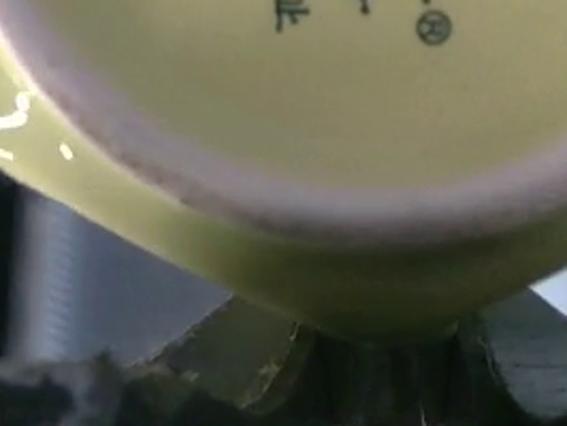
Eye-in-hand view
the spot at (x=467, y=301) depth value - 89 millimeters
camera depth of the spot at (x=521, y=30) - 79 millimeters
Distance (the spot at (x=427, y=50), the spot at (x=282, y=301)) - 30 millimeters
estimated depth of the spot at (x=529, y=45) - 79 millimeters
measured depth of the spot at (x=427, y=50) - 81 millimeters
lens-to-spot at (x=563, y=237) distance - 84 millimeters
the spot at (x=286, y=152) camera distance - 83 millimeters
